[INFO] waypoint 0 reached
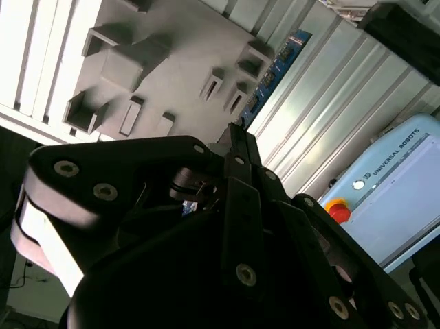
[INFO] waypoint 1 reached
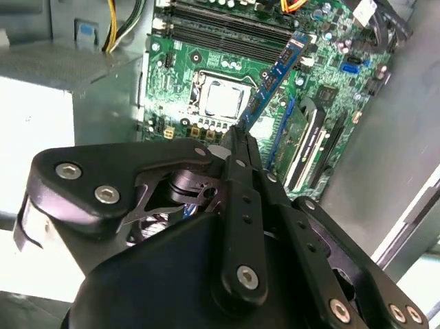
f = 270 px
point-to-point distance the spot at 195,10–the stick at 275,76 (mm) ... 130
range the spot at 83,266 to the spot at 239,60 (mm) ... 265
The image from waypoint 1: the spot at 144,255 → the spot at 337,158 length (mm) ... 318
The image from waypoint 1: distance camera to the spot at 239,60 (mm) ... 286
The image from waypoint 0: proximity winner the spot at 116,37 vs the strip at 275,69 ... strip at 275,69
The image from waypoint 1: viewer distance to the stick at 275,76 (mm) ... 177
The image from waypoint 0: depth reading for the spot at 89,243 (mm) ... 70
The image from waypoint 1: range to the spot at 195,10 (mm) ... 254
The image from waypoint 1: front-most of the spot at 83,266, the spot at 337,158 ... spot at 83,266
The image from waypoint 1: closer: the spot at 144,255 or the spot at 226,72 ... spot at 144,255
